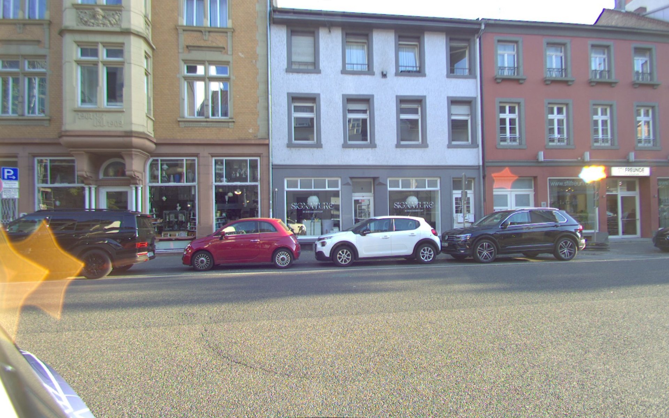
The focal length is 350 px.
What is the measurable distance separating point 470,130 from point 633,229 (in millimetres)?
10035

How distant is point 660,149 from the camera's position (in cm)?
1656

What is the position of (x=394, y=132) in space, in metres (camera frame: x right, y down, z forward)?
(2.79, -3.14, 14.96)

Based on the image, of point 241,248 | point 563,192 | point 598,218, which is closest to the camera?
point 241,248

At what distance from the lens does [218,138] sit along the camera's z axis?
14030mm

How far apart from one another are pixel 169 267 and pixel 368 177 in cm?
851

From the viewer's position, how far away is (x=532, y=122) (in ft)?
51.9

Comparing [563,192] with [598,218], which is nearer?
[598,218]

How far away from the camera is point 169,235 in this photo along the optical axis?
14277mm

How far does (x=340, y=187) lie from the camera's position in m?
14.7

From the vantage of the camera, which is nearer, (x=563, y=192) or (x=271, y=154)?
(x=271, y=154)

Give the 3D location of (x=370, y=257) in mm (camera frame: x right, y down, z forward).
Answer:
(1211, 1432, 10302)

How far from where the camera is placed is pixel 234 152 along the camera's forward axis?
14.1 metres

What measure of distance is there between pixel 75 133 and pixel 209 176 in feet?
15.2

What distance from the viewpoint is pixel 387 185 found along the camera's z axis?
14950 mm

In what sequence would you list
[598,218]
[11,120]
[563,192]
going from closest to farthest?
1. [11,120]
2. [598,218]
3. [563,192]

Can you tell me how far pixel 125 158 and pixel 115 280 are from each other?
610 centimetres

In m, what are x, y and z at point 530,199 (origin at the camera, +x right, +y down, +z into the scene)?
(9.27, -0.39, 16.01)

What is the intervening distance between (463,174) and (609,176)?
920cm

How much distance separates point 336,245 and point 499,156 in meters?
9.73

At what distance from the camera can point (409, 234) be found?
10438mm

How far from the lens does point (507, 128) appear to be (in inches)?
624
